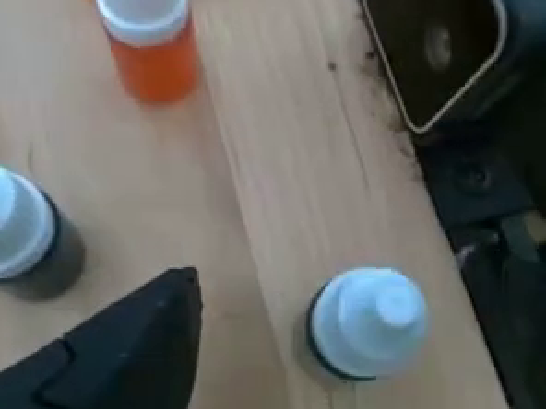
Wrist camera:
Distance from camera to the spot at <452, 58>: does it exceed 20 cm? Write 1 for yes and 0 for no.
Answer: 0
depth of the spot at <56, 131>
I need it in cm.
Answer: Looks like 14 cm.
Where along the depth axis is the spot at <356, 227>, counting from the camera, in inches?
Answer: About 6 in from the camera.
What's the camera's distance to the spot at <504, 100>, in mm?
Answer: Approximately 118 mm.
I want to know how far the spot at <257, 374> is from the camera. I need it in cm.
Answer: The depth is 13 cm.
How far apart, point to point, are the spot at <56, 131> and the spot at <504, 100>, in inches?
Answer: Just about 4 in.
